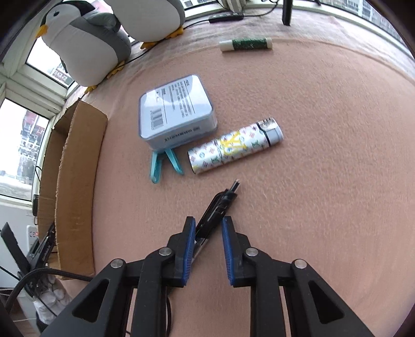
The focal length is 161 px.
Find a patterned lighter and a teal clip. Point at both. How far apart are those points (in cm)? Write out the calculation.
Patterned lighter: pixel (235, 148), depth ≈ 12.7 cm
Teal clip: pixel (155, 167), depth ≈ 14.6 cm
Offset in the image plane ≈ 7.4 cm
Depth offset = 14.6 - 12.7 = 1.9 cm
Total distance = sqrt(offset in the image plane^2 + depth offset^2) = sqrt(7.4^2 + 1.9^2) = 7.6 cm
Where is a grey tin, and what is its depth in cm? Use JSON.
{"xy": [176, 111], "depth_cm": 12.8}
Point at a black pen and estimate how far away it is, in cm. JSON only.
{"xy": [220, 205], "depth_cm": 12.4}
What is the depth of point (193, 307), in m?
0.121
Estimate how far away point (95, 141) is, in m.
0.190
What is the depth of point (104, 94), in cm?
25.3
